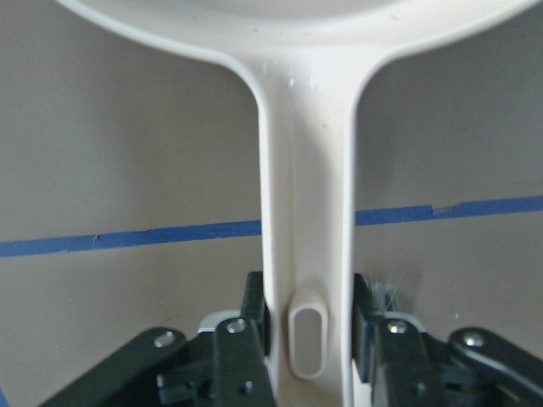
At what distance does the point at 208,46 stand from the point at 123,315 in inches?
6.52

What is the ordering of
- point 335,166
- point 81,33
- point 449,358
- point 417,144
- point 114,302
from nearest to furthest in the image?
point 449,358
point 335,166
point 81,33
point 417,144
point 114,302

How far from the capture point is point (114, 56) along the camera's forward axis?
0.591 ft

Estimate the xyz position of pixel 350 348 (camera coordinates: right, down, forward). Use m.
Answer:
(0.027, 0.052, 0.138)

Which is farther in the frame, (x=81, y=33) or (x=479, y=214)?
(x=479, y=214)

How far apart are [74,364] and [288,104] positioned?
212mm

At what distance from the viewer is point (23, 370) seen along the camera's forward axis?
0.241m

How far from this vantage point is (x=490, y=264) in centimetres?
23.2

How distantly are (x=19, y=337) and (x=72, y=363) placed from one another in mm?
34

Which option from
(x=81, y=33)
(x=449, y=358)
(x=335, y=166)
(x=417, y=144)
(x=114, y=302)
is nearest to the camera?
(x=449, y=358)

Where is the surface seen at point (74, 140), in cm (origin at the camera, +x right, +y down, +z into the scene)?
(-9.9, -3.1, 19.3)

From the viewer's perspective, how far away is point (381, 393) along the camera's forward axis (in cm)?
8.8

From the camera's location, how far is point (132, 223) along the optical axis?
0.211 meters

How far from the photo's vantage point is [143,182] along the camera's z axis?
20.3 centimetres

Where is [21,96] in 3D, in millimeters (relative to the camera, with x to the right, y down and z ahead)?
(-119, -50, 184)

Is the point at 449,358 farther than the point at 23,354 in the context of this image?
No

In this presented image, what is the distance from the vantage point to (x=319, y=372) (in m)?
0.150

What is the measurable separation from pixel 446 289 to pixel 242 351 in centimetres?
18.1

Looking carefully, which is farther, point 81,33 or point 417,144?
point 417,144

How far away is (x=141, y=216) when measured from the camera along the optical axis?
210 millimetres

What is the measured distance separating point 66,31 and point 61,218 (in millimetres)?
93

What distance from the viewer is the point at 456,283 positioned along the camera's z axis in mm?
235

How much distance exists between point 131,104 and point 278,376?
0.456 ft
